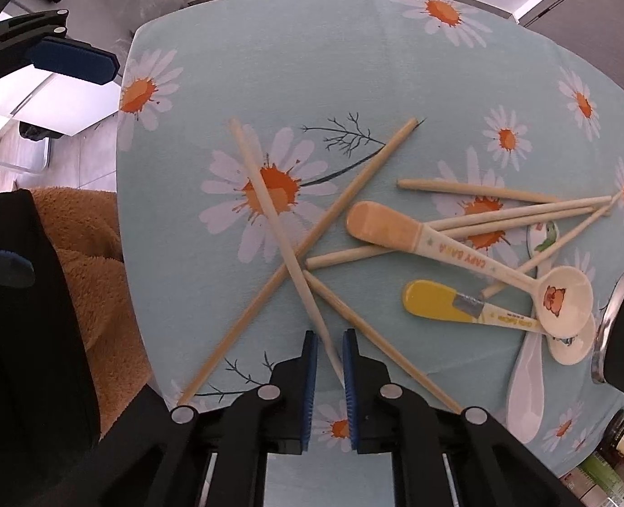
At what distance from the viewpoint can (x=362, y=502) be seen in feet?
0.464

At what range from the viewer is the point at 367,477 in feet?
0.453

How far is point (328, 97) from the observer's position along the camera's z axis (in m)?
0.114

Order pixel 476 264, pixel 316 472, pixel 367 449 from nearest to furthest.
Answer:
1. pixel 367 449
2. pixel 476 264
3. pixel 316 472

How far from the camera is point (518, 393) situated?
0.117 m

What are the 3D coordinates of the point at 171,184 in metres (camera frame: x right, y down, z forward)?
(-0.067, -0.034, 0.118)

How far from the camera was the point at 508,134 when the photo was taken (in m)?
0.116

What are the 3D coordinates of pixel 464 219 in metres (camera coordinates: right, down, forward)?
(0.073, -0.017, 0.118)

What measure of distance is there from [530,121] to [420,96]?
7.7cm

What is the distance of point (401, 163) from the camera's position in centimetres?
11.8

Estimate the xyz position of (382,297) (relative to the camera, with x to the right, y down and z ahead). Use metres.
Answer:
(0.033, 0.020, 0.124)

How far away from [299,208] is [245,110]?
0.177 ft

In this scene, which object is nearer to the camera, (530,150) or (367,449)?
(367,449)

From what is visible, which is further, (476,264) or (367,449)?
(476,264)

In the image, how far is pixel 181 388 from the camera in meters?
0.129

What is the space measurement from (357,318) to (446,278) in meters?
0.048

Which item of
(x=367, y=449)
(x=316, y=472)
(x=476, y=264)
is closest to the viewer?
(x=367, y=449)

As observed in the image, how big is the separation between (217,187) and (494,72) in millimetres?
168

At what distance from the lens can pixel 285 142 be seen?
0.117 meters

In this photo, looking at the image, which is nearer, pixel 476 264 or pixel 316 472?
pixel 476 264

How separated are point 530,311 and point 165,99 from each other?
0.236 m

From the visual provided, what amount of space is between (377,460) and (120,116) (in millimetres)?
255

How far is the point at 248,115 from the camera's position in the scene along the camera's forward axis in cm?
11.5
